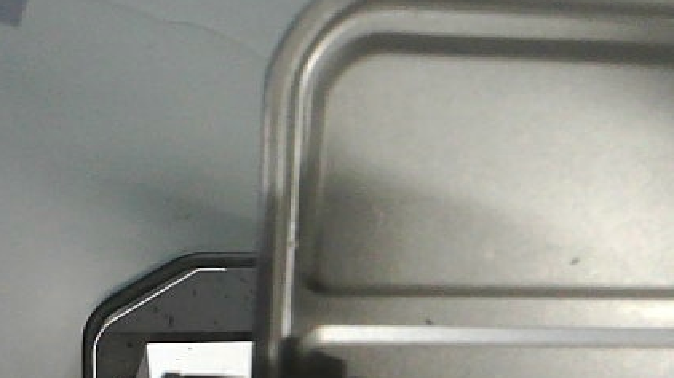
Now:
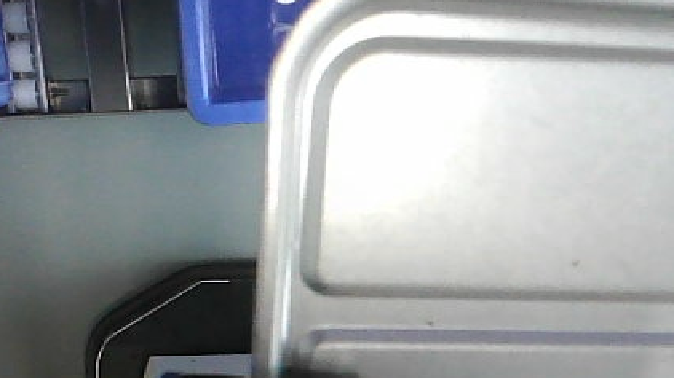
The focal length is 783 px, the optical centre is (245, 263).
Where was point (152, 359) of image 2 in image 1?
[150, 347]
